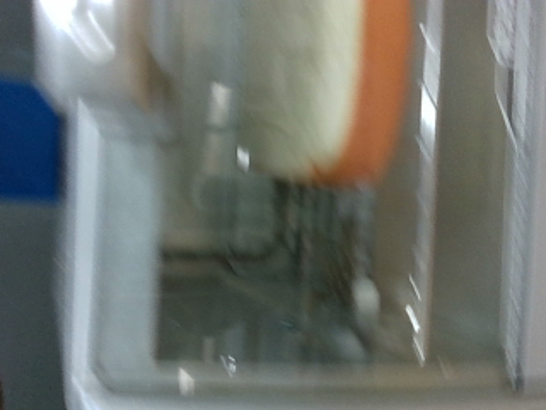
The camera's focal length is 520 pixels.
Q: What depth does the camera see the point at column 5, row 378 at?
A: Maybe 54.5 centimeters.
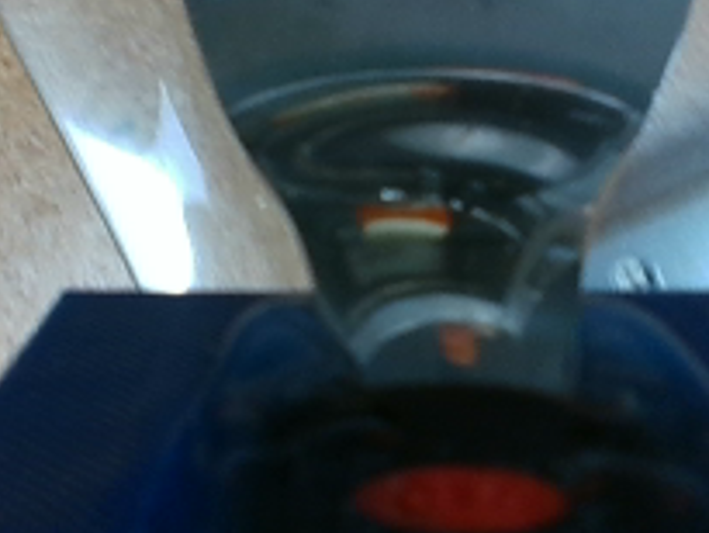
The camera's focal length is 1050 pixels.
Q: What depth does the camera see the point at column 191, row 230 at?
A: Maybe 26.5 centimeters.
